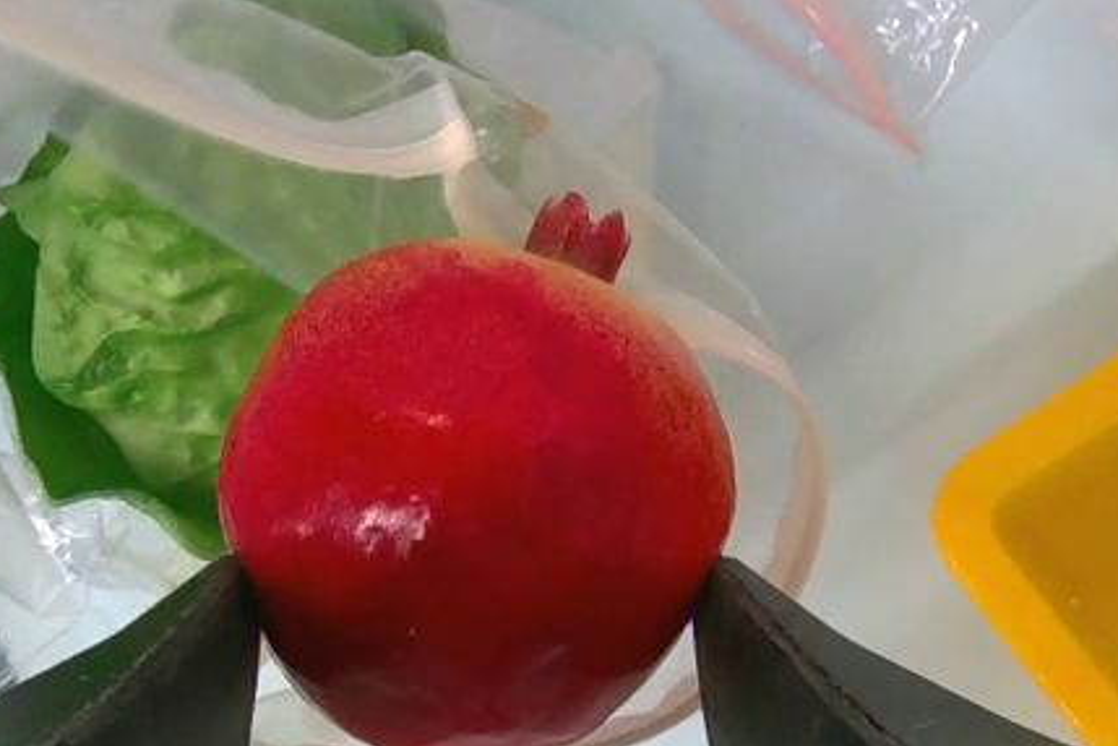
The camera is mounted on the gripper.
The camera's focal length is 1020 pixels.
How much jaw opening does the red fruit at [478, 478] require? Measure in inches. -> 2.9
